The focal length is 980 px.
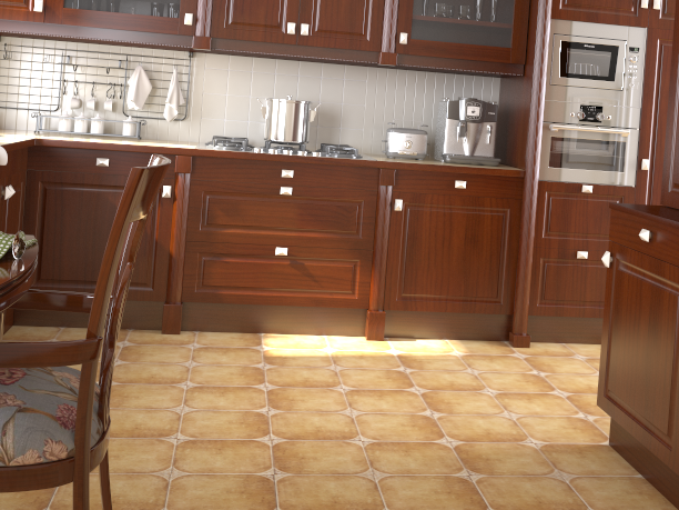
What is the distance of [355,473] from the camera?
2.94m

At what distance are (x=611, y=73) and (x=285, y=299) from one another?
185 centimetres

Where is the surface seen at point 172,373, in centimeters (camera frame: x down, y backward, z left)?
(43, -384, 62)

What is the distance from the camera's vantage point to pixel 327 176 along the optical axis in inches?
175

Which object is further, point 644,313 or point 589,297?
point 589,297

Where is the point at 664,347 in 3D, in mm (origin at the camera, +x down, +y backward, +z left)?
(261, -2765, -915)

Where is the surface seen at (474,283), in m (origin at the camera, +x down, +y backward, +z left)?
(0.13, -4.58, -0.63)

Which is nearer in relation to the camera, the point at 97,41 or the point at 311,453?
the point at 311,453

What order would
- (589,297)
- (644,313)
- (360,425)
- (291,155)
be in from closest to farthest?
(644,313) < (360,425) < (291,155) < (589,297)

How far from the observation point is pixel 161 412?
133 inches

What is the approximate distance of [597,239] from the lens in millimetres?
4625

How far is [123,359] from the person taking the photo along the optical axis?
4.00 metres

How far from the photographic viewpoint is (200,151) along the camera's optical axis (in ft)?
14.2

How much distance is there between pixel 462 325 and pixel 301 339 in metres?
0.76

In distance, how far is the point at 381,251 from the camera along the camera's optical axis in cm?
449

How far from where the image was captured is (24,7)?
14.2 ft

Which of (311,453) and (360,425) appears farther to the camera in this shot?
(360,425)

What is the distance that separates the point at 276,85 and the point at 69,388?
3.46 meters

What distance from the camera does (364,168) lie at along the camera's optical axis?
445 centimetres

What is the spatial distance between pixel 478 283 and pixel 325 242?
0.74 meters

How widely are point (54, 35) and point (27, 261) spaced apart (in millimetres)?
2945

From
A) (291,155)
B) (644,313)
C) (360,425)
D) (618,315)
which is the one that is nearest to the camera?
(644,313)

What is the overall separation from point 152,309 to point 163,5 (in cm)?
135
